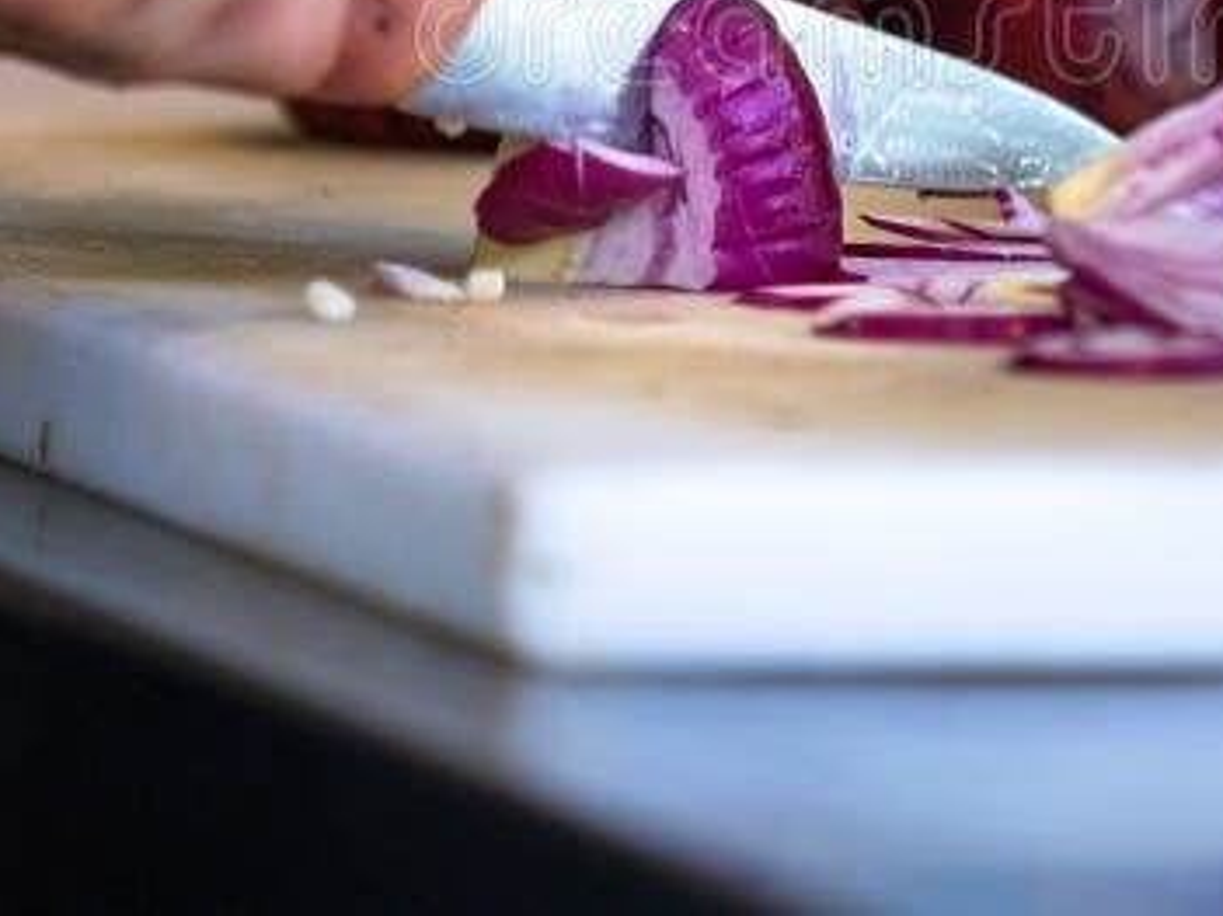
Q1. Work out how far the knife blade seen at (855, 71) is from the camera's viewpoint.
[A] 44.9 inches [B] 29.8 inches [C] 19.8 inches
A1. B

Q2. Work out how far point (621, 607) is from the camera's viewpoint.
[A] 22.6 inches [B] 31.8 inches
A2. A

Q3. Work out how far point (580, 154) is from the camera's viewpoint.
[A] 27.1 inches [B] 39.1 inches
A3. A

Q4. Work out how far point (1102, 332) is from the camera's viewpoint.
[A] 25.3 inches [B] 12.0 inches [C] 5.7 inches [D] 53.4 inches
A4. A

